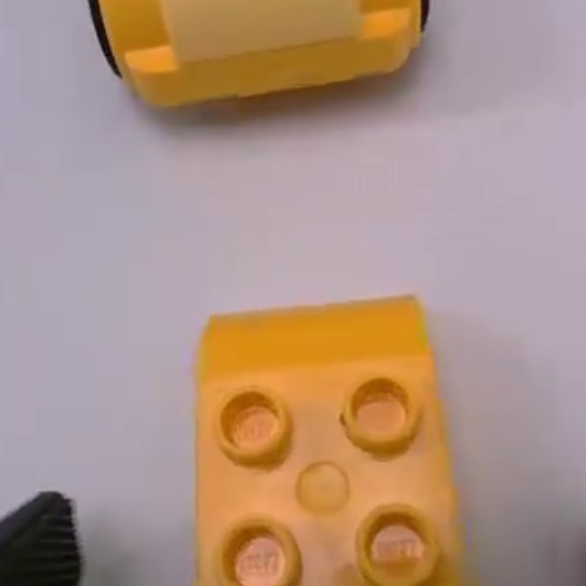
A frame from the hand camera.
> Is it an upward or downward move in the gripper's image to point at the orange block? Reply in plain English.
For pointing at the orange block, the required shift in the wrist image is up.
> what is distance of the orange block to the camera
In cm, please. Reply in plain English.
The z-distance from the camera to the orange block is 8.7 centimeters.
